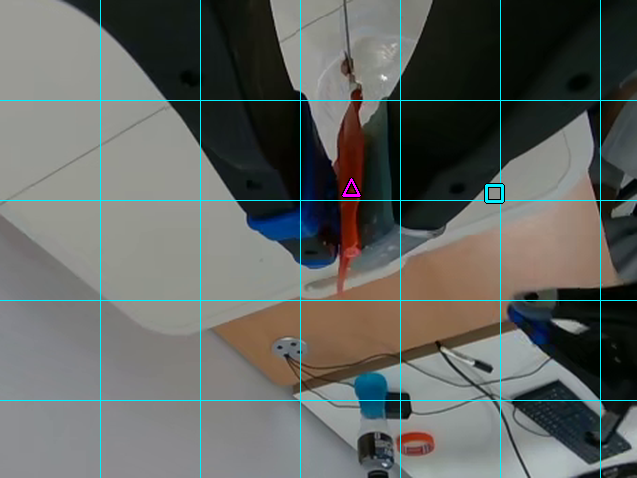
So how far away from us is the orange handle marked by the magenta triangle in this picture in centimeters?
12.0cm
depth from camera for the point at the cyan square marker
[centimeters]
52.9cm
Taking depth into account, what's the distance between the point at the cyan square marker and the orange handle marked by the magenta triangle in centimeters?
44.2cm
